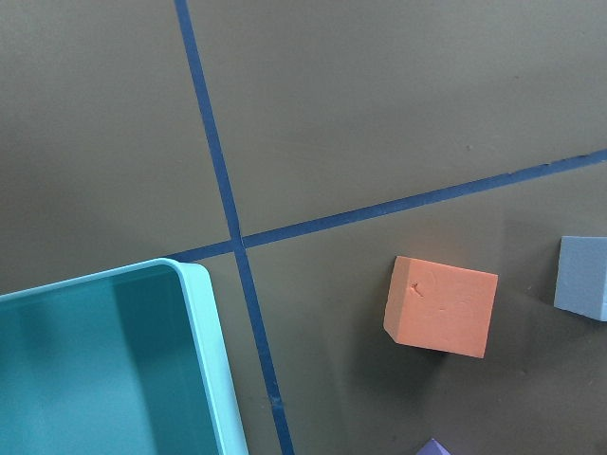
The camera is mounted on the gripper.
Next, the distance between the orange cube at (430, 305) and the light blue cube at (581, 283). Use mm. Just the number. 126
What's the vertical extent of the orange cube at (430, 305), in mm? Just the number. 59
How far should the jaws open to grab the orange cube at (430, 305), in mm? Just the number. 74
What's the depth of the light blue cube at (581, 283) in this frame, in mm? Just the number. 334
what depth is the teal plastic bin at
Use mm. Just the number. 363
